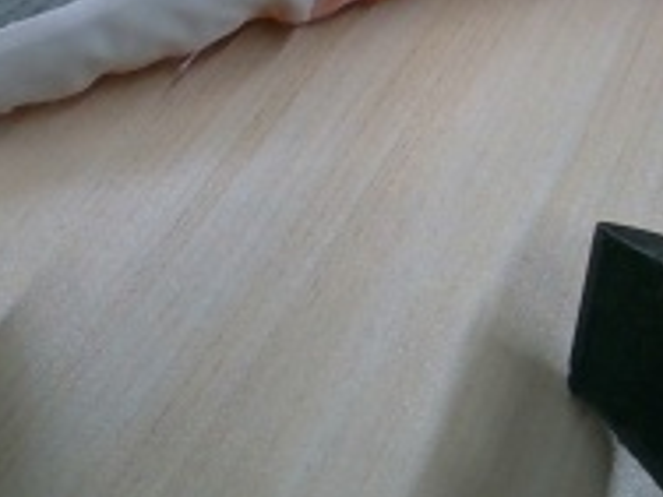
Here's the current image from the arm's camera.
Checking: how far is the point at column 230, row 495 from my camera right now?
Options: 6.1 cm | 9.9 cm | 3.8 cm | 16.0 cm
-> 9.9 cm
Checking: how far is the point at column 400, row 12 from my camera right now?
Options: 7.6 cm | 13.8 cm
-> 13.8 cm
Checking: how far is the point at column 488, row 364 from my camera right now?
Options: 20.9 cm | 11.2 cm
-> 11.2 cm
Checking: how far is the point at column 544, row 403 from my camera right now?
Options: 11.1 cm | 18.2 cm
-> 11.1 cm
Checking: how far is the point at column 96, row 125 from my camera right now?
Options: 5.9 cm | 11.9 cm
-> 11.9 cm
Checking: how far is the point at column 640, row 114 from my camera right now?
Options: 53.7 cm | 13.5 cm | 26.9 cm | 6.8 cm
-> 13.5 cm
